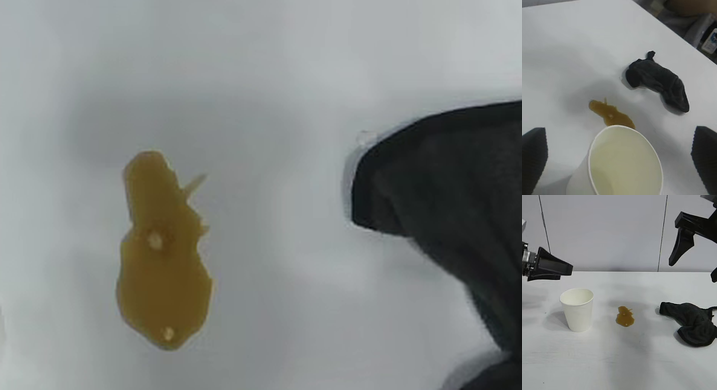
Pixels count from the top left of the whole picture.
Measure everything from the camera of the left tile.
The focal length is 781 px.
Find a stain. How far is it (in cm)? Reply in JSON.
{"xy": [160, 262], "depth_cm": 31.2}
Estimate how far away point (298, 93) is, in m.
0.298
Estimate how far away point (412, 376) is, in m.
0.279
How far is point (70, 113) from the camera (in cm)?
32.8
